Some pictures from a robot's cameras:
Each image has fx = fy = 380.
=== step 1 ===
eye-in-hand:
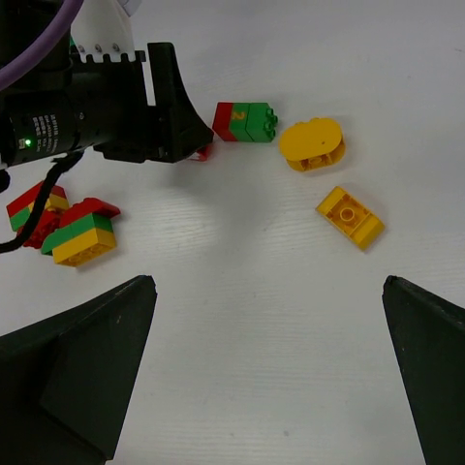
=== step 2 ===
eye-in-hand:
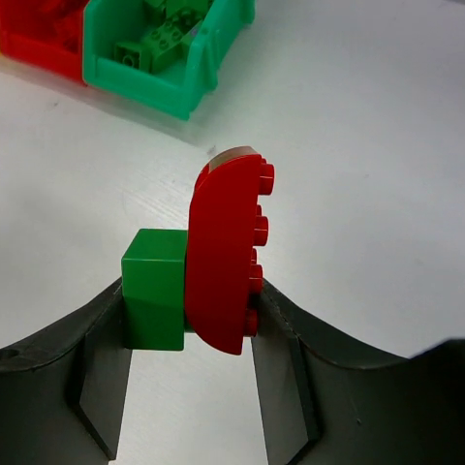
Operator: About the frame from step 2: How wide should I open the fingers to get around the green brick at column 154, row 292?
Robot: 2.0 cm
